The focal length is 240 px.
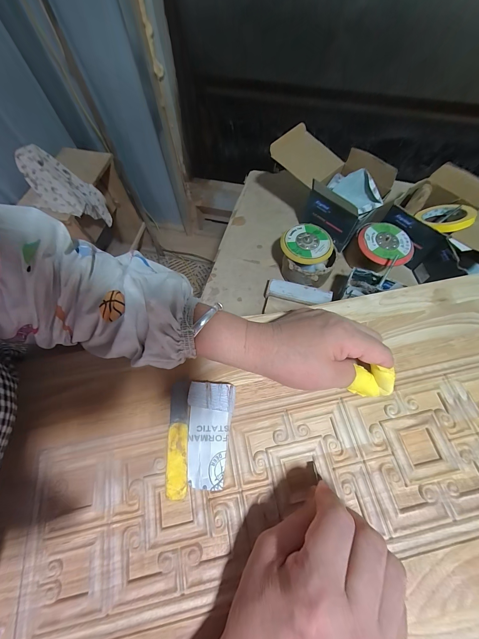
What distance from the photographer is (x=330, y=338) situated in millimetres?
202

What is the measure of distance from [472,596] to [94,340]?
0.371 meters

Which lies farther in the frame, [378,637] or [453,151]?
[453,151]

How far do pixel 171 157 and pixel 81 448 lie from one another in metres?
1.270

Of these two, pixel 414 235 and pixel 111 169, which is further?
pixel 111 169

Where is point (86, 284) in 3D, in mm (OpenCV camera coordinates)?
(-141, -33, 222)

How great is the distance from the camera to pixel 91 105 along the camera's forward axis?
966 millimetres

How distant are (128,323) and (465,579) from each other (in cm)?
33.8

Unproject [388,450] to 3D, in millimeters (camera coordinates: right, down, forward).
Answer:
(140, 123, 226)

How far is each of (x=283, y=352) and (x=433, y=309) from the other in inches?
8.33

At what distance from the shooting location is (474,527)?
20.1 cm

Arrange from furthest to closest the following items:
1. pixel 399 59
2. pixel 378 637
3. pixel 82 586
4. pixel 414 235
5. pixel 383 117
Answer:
pixel 383 117, pixel 399 59, pixel 414 235, pixel 82 586, pixel 378 637

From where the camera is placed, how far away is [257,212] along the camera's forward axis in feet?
2.261

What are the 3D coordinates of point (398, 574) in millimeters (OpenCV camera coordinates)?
(98, 157, 148)

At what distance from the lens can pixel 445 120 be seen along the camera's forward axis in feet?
3.648

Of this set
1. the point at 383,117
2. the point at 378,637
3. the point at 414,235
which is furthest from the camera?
the point at 383,117

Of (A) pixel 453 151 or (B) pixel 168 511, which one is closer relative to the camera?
(B) pixel 168 511

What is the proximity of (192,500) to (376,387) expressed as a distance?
19.5cm

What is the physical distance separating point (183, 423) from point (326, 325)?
166mm

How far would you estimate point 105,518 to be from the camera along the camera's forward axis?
20.9 centimetres

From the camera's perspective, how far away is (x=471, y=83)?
0.963 metres

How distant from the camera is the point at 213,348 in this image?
215 millimetres

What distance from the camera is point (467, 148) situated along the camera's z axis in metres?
1.223
